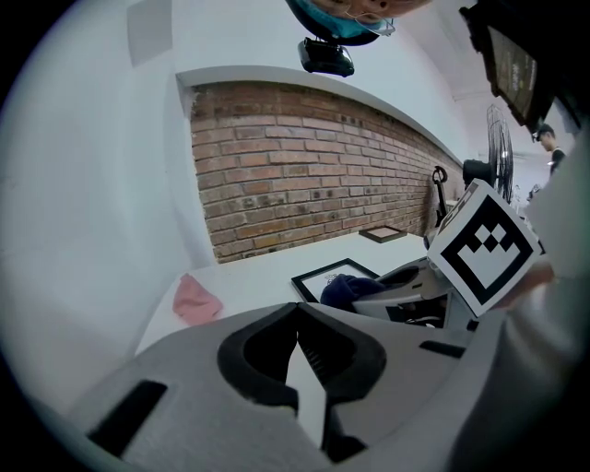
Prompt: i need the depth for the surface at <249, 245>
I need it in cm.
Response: 59.9 cm.

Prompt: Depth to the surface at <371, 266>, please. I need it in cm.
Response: 30.1 cm.

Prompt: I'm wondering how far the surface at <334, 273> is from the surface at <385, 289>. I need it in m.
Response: 0.147 m.

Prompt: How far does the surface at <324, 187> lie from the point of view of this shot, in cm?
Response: 66.4 cm.

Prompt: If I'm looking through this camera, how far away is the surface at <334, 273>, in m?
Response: 0.285 m.

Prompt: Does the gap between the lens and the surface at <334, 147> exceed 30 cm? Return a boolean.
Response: True

